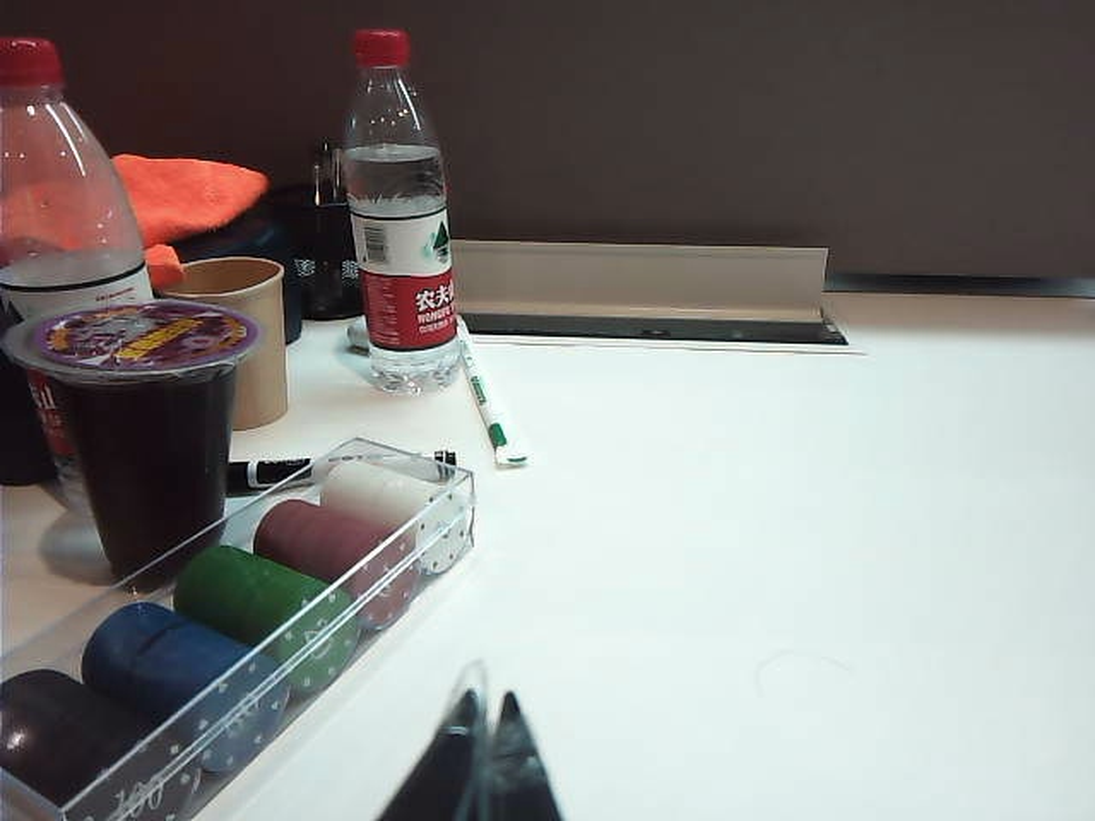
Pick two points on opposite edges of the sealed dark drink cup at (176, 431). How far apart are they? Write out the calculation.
Actual size: about 10.6 cm
Edge pixels: (117, 306), (218, 519)
Size in pixels = sqrt((218 - 117)^2 + (519 - 306)^2) = 236 px
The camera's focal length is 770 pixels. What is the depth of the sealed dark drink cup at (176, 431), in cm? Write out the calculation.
Distance = focal length * actual size / size in pixels = 770 * 10.6 / 236 = 34.6 cm
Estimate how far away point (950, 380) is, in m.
0.573
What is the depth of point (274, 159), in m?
0.723
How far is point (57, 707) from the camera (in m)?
0.255
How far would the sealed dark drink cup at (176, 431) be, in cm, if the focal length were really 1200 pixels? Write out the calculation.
Distance = focal length * actual size / size in pixels = 1200 * 10.6 / 236 = 53.9 cm
